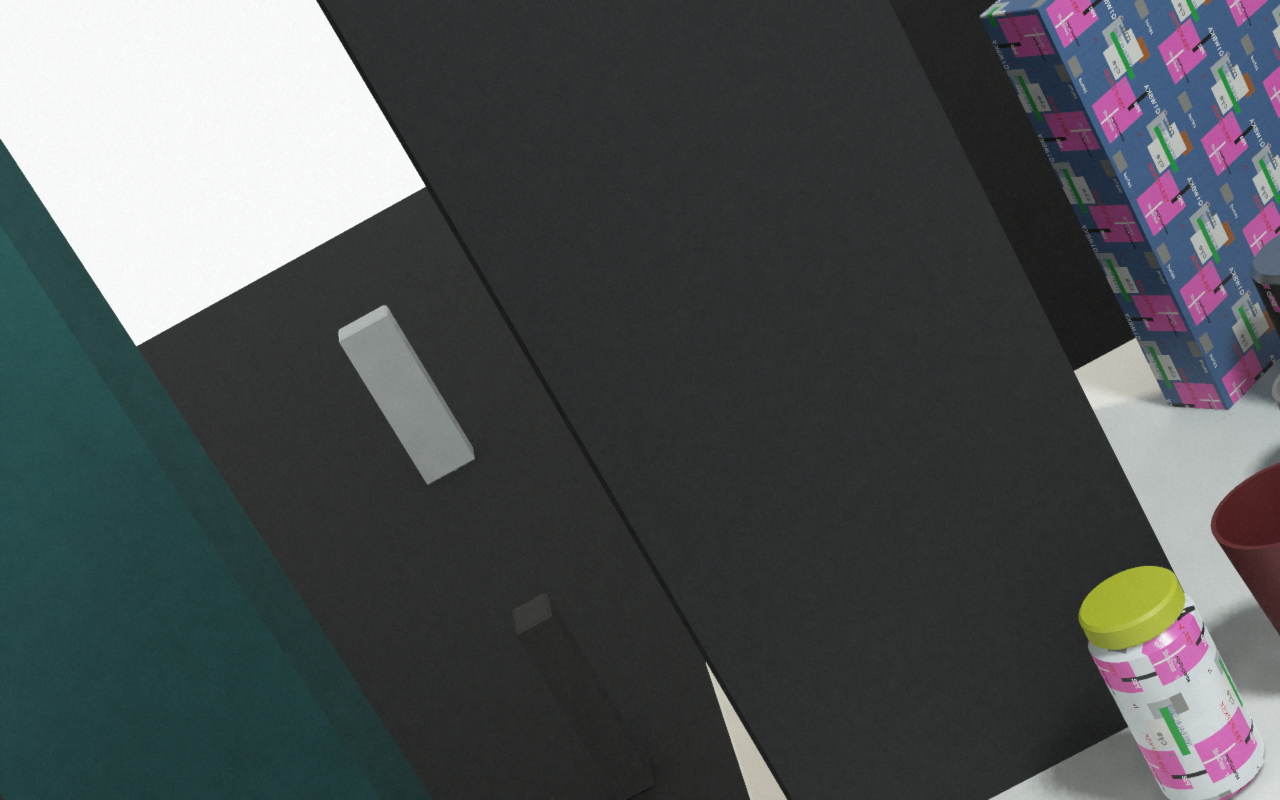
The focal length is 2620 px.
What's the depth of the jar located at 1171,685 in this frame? roughly 1.38 m
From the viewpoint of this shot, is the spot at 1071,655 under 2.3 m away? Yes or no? yes
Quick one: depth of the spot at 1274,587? roughly 1.41 m
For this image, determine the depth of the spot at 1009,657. roughly 1.49 m
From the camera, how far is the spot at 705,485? roughly 1.43 m
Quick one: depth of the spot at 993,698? roughly 1.50 m
